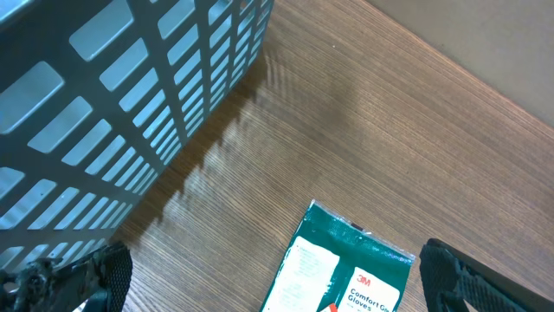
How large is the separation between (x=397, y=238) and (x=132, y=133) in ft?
1.01

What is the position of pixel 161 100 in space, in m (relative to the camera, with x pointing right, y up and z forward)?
(-0.077, 0.037, 0.185)

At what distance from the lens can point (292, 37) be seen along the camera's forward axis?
0.41 metres

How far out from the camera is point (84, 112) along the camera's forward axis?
12.4 cm

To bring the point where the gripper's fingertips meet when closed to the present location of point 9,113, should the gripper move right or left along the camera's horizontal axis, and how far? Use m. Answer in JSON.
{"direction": "left", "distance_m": 0.088}

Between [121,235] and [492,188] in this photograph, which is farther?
[492,188]

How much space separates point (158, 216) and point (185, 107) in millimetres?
143

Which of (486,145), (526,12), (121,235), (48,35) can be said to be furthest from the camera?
(486,145)

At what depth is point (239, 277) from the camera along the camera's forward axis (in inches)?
11.84

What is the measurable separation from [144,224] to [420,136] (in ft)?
1.20

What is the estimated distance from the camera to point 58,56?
97 millimetres

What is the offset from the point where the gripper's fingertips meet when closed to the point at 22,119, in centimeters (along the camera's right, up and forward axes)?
(-8.9, 4.7, 0.2)

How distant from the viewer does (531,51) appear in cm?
36.7

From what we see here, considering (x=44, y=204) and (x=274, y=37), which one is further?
(x=274, y=37)

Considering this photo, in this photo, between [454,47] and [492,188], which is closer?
[492,188]

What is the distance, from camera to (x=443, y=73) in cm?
42.8

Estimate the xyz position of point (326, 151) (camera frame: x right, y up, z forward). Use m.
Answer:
(0.062, 0.007, 0.360)

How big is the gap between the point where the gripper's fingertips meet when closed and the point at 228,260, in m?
0.23

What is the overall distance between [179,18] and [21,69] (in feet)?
0.26

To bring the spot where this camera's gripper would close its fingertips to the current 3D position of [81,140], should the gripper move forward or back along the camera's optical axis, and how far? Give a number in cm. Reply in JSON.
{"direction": "forward", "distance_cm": 3.9}

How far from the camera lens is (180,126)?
0.25 meters

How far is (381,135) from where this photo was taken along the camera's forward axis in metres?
0.38

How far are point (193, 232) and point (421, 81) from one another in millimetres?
381

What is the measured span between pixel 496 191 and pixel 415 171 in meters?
0.12

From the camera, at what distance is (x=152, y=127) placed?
0.647 feet

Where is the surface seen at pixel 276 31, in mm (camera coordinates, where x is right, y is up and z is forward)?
(-3, 183, 411)

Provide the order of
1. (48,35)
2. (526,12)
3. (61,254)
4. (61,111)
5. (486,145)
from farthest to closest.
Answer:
(486,145) > (526,12) > (61,254) > (61,111) > (48,35)
